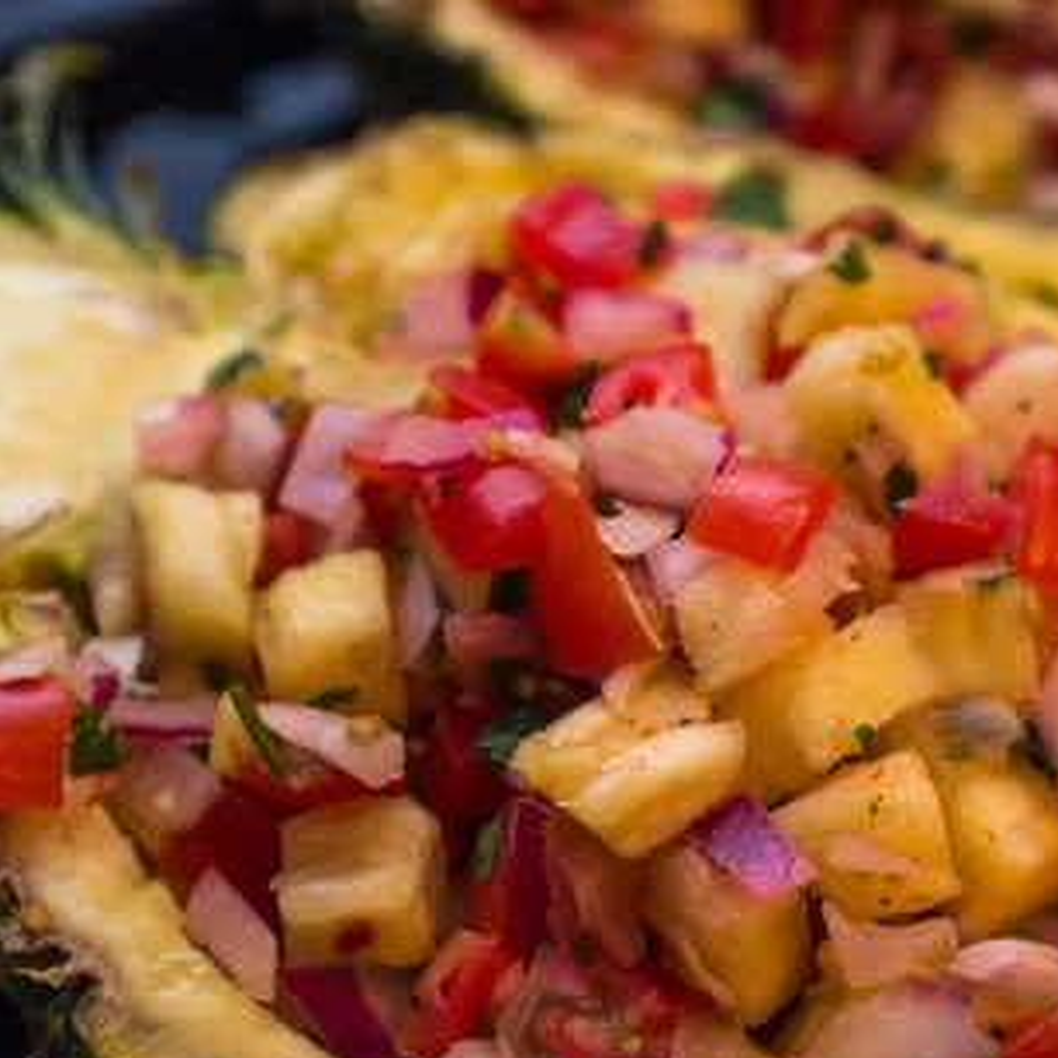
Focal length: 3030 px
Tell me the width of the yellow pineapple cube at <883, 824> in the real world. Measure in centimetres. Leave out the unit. 1.4
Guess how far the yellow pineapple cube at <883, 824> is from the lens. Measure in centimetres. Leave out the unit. 25.0
